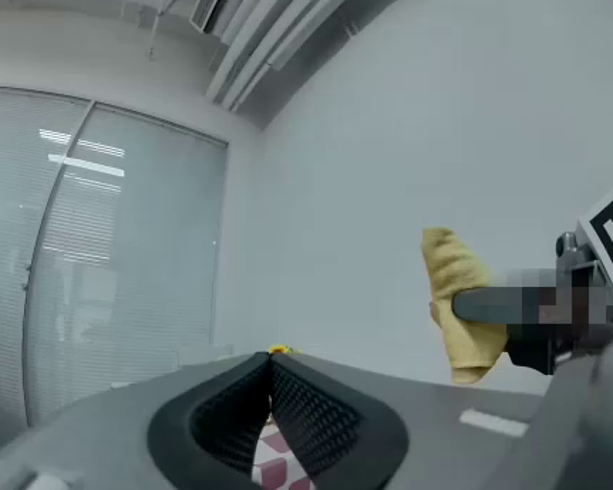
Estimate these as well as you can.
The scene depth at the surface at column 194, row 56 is 155.4 centimetres.
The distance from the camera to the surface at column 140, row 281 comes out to 95.6 centimetres.
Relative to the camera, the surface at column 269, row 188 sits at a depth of 150.1 centimetres.
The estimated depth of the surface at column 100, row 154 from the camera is 90.8 centimetres.
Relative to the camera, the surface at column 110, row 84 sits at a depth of 96.8 centimetres.
